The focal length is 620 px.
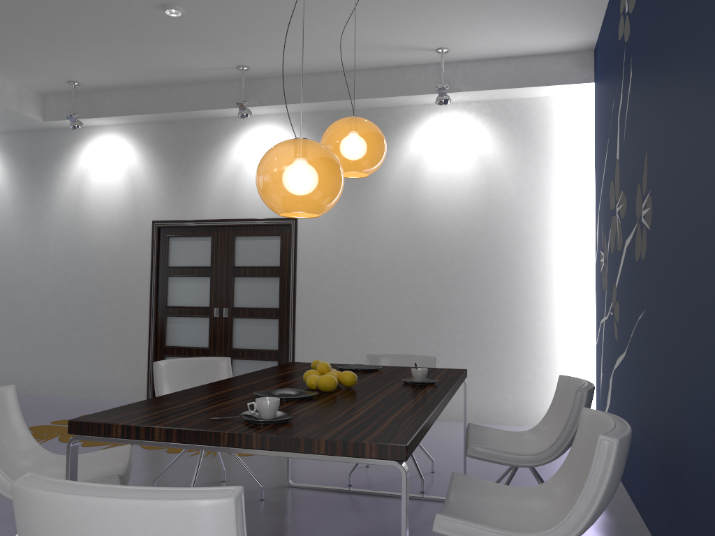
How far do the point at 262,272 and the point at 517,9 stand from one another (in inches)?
142

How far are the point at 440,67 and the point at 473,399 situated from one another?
3.26m

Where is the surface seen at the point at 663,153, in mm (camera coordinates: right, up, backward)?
(1444, 542, -2921)

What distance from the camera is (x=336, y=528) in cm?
322

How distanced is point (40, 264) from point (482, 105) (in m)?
5.45

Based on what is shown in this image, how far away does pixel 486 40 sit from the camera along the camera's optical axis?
5492 mm

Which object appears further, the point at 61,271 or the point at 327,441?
the point at 61,271

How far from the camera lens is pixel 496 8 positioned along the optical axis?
4873mm

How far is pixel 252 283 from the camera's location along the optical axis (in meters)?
6.77

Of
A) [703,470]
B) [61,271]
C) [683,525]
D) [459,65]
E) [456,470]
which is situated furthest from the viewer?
[61,271]

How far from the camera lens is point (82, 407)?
662 centimetres

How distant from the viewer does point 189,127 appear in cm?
702

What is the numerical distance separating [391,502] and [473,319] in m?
2.77

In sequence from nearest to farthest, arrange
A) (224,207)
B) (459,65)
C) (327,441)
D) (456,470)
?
(327,441)
(456,470)
(459,65)
(224,207)

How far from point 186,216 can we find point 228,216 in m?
0.53

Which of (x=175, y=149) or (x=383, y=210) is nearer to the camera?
(x=383, y=210)

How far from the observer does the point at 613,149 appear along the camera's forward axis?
450 cm

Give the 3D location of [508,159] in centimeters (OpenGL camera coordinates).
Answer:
(149, 107, -611)

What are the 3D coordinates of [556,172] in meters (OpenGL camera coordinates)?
(1.93, 0.93, -5.98)

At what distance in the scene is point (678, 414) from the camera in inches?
104

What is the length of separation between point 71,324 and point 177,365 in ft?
13.4

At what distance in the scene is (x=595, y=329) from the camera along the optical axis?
5.82 m

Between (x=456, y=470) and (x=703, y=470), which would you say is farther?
(x=456, y=470)
